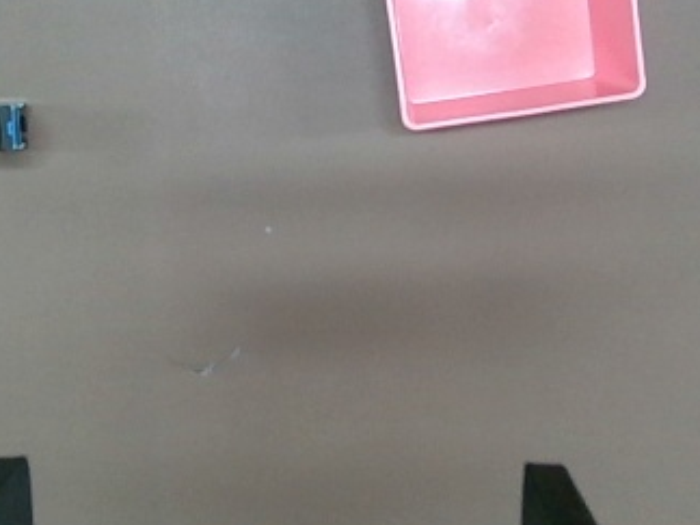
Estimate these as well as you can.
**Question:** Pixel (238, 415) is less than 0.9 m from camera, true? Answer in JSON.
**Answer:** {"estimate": true}

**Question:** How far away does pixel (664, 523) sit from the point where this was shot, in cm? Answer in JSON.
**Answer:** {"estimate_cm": 63}

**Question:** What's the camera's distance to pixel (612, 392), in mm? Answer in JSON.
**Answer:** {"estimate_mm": 603}

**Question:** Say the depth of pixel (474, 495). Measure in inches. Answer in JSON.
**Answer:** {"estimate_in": 24}

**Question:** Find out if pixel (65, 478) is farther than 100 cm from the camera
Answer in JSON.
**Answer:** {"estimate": false}

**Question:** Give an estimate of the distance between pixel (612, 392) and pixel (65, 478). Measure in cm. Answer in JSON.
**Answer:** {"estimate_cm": 40}

